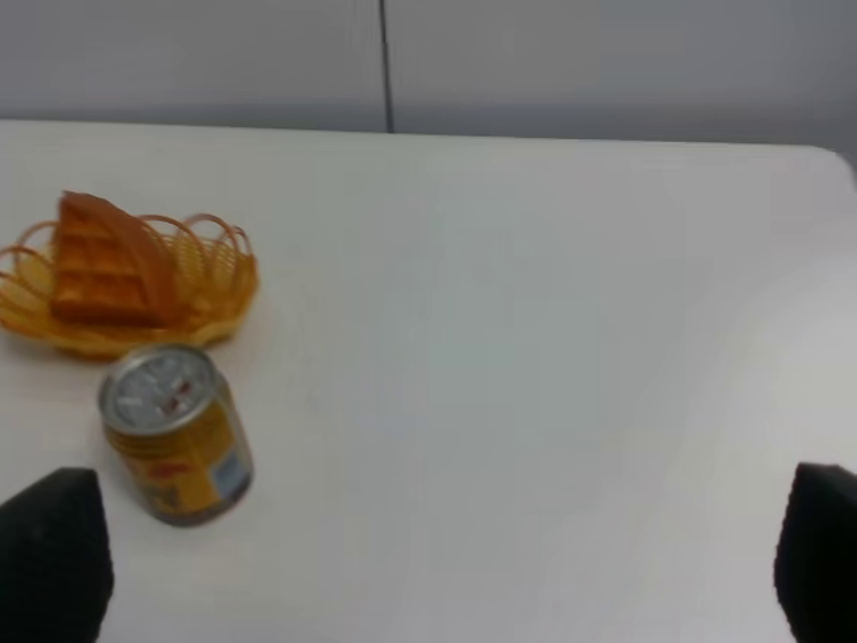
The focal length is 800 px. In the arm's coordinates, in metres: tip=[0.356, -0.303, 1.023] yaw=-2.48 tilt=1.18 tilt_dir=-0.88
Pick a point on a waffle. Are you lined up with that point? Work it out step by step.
Waffle: pixel (106, 261)
Where the gripper would land, going straight down: below the picture
Error right in the picture ≈ -0.218 m
Error up in the picture ≈ 0.328 m
Picture right, in the arm's axes = (cos(yaw), sin(yaw)) = (cos(-2.48), sin(-2.48)) = (-0.789, -0.614)
Picture up, in the arm's axes = (-sin(yaw), cos(yaw)) = (0.614, -0.789)
Move = error right × picture right + error up × picture up = -0.218 × (-0.789, -0.614) + 0.328 × (0.614, -0.789) = (0.373, -0.125) m
Target = tip + move = (0.356, -0.303) + (0.373, -0.125) = (0.729, -0.428) m
Length of the move = √(0.373² + (-0.125)²) = 0.393 m
Lined up (within 0.02 m)? 0.393 ≥ 0.02, so no
